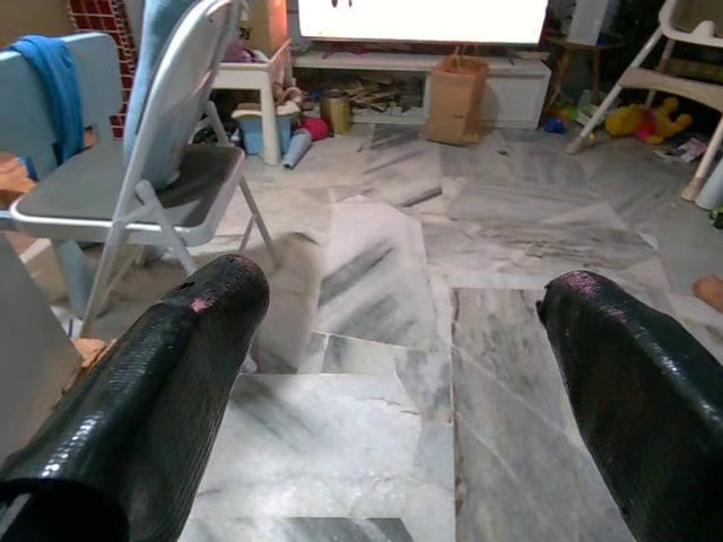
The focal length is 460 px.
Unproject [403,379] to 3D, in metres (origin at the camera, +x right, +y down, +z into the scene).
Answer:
(0.098, 0.254, 1.046)

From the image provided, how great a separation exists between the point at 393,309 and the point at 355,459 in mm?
425

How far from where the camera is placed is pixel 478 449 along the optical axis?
3.002 feet

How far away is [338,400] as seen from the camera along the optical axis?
100.5cm

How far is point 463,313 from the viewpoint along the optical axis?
3.986 feet

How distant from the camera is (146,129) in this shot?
702mm

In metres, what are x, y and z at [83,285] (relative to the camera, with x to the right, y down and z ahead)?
(-0.696, 0.042, 1.150)

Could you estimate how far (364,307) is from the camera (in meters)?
1.231

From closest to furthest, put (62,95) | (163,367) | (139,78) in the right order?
1. (163,367)
2. (139,78)
3. (62,95)

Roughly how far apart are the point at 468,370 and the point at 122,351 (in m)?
1.066

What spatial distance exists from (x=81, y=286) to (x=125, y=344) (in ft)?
4.187

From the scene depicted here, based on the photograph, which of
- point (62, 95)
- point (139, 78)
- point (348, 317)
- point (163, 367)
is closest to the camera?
point (163, 367)

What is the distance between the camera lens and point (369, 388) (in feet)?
3.371

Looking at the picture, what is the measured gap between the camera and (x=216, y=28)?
0.809 meters

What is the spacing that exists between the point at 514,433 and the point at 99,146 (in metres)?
1.115

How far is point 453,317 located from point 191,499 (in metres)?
1.163

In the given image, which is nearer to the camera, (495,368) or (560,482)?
(560,482)

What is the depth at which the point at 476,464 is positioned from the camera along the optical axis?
89.1 cm

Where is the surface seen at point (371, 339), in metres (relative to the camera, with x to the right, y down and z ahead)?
(0.026, 0.176, 1.142)

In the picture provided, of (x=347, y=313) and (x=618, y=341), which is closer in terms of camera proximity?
(x=618, y=341)

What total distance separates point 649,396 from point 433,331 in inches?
43.85

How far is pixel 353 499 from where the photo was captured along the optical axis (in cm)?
84.7
